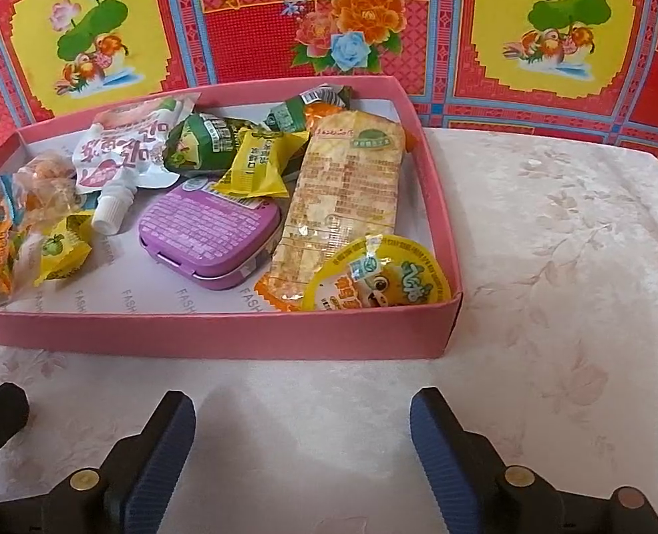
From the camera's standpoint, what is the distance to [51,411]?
0.122 meters

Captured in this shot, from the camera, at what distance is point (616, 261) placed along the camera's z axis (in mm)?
158

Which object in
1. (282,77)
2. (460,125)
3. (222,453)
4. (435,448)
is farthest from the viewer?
(460,125)

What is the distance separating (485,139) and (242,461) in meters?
0.221

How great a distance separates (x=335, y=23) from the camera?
20.6 cm

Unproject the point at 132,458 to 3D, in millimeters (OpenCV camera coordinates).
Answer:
(-43, 42, 75)

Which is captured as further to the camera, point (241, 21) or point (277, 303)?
point (241, 21)

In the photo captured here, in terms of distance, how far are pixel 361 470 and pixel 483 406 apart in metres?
0.045

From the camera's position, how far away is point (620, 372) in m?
0.124

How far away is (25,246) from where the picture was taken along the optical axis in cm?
18.3

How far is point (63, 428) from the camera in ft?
0.387

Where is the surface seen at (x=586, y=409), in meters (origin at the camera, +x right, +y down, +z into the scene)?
(0.091, 0.048, 0.117)

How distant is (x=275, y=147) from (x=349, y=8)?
0.110 metres

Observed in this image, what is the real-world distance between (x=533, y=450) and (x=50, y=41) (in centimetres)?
33.1

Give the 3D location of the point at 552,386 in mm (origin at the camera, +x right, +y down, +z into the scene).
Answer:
(79, 41, 125)

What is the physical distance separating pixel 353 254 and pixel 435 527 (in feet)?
0.275

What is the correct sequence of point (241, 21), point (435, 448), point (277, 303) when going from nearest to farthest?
point (435, 448), point (277, 303), point (241, 21)

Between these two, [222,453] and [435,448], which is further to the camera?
[222,453]

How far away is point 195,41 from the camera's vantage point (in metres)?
0.210

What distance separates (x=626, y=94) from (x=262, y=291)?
281 millimetres

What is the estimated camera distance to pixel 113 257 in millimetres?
174

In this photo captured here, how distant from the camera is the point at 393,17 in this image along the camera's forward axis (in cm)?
20.2

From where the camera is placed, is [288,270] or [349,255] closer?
[349,255]
